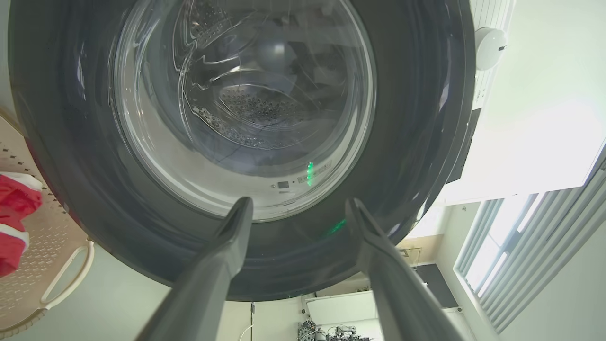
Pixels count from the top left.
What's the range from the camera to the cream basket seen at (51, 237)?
0.327 m
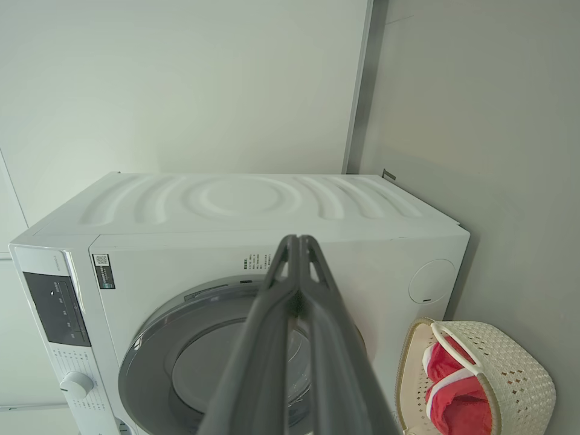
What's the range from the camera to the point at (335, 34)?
0.709 m
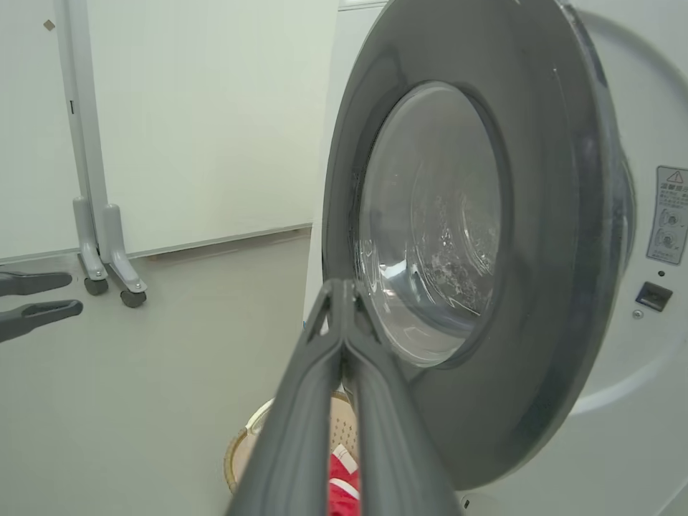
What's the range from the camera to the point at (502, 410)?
0.218 m
